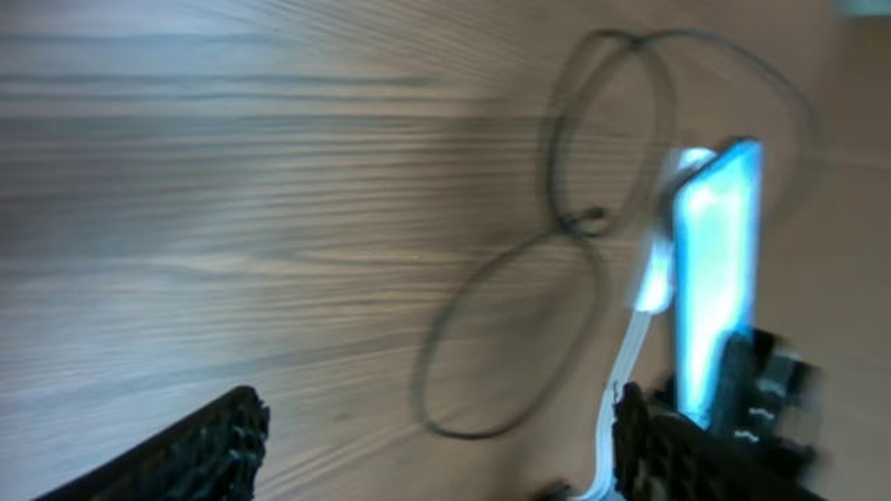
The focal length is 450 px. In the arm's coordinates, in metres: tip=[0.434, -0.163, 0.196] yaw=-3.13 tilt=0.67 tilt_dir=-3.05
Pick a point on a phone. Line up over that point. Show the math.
Phone: at (716, 201)
Where the gripper would land: (211, 194)
Error right in the image ≈ 0.178 m
Error up in the image ≈ 0.009 m
Image right, in the arm's axes = (cos(yaw), sin(yaw)) = (cos(-3.13), sin(-3.13)) = (-1.000, -0.012)
Image up, in the arm's axes = (-sin(yaw), cos(yaw)) = (0.012, -1.000)
Move = error right × image right + error up × image up = 0.178 × (-1.000, -0.012) + 0.009 × (0.012, -1.000) = (-0.178, -0.011) m
Target = tip + move = (0.434, -0.163) + (-0.178, -0.011) = (0.256, -0.174) m
Distance to move = √((-0.178)² + (-0.011)²) = 0.178 m
Lined up to begin with (within 0.02 m)? 0.178 ≥ 0.02, so no
